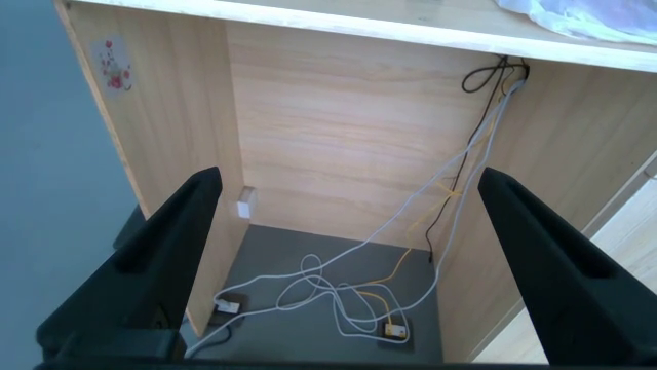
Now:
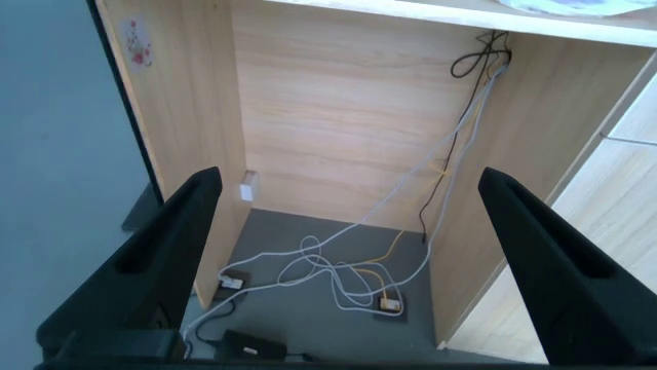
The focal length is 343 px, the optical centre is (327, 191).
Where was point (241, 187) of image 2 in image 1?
[238, 204]
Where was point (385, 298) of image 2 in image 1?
[390, 324]
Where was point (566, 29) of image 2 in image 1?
[613, 59]
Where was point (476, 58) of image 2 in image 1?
[490, 72]
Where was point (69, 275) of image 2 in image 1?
[57, 297]
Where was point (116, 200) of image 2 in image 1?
[109, 215]
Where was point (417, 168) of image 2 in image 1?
[424, 185]
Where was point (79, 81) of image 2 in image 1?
[75, 88]
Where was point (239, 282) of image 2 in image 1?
[236, 305]
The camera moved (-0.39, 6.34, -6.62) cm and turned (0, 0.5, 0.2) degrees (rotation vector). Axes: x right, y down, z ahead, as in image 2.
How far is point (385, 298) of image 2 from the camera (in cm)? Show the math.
Same point in image 1: (390, 324)
Lens distortion: small
Without the rotation = (390, 324) rotated by (0, -0.5, -0.2) degrees = (387, 324)
Disparity in y = 324 - 298 = 26 px
Pixels from centre = 324 - 191 = 133 px
Depth = (focal length * move down - pixels from centre * move ahead) / disparity = (343 * 6.34 - 133 * (-6.62)) / 26 = (2174.62 - (-880.46)) / 26 = 3055.08 / 26 = 117.5 cm
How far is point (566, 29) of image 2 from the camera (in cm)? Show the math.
Same point in image 1: (613, 59)
Lens distortion: small
Without the rotation = (613, 59) rotated by (0, -0.5, -0.2) degrees = (608, 59)
Disparity in x = 608 - 566 = 42 px
Pixels from centre = 608 - 327 = 281 px
Depth = (focal length * move right - pixels from centre * move ahead) / disparity = (343 * (-0.39) - 281 * (-6.62)) / 42 = (-133.77 - (-1860.22)) / 42 = 1726.45 / 42 = 41.1 cm
